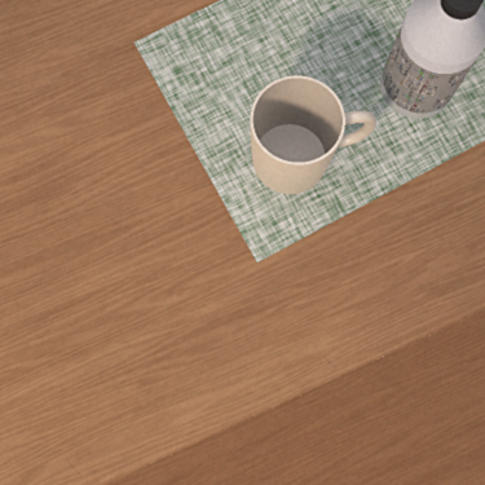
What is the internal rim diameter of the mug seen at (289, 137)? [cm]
7.2

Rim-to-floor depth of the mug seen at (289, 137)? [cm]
9.8

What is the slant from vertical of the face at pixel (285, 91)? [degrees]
1

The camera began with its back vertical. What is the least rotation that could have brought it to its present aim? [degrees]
78

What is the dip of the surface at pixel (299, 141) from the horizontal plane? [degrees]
0

